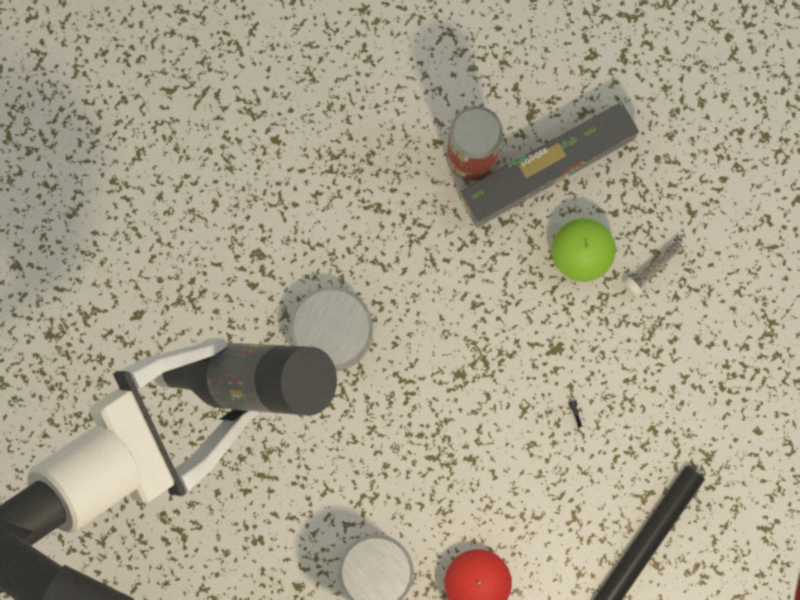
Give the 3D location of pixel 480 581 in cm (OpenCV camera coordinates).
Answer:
(8.0, 28.0, 227.0)

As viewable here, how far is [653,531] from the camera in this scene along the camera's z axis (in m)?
2.31

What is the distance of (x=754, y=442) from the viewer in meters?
2.35

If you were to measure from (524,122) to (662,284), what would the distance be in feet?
0.73

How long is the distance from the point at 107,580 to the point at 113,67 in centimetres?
53.5

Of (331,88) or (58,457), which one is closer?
(58,457)

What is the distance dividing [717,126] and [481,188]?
0.866ft

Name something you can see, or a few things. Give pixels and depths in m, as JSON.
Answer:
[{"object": "can", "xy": [376, 569], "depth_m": 2.225}, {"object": "bottle", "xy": [260, 379], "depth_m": 1.975}]

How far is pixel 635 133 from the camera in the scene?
7.702ft

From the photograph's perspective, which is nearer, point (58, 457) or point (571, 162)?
point (58, 457)

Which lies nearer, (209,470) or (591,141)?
(209,470)

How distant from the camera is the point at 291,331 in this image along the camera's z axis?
233.1 centimetres

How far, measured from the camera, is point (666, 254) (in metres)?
2.36

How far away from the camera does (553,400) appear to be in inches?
92.77

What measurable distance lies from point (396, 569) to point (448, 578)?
3.25 inches

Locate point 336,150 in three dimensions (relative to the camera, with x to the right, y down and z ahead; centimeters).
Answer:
(-6.6, -15.6, 238.8)

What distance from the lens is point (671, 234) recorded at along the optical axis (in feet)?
7.80

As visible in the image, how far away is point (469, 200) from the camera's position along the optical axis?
2338mm
